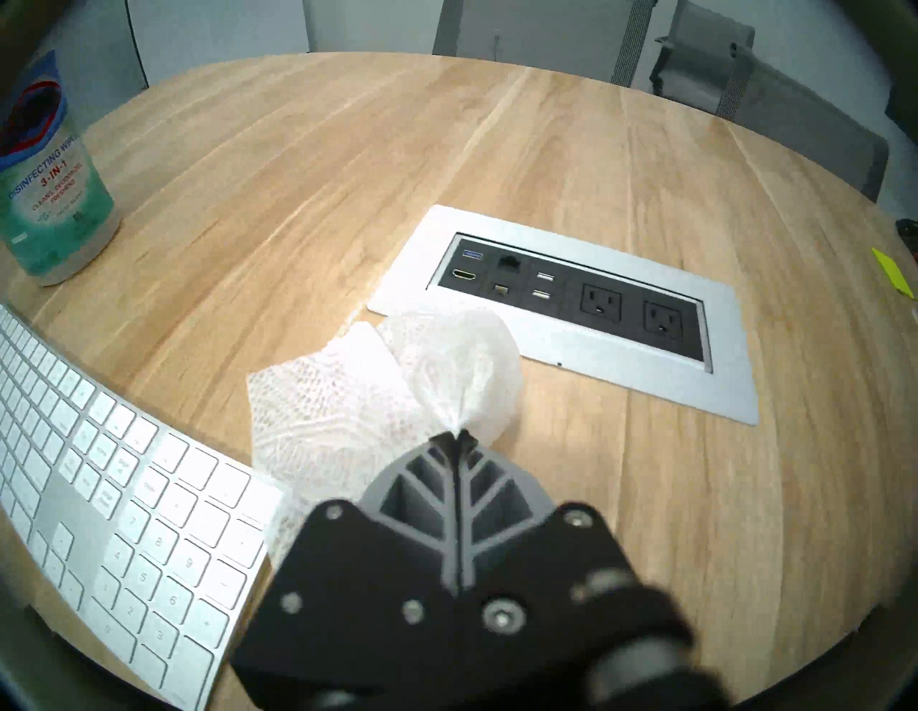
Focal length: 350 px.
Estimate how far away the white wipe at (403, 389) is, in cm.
15.7
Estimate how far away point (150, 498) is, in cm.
13.5
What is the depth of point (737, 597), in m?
0.13
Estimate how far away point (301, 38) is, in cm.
186.0
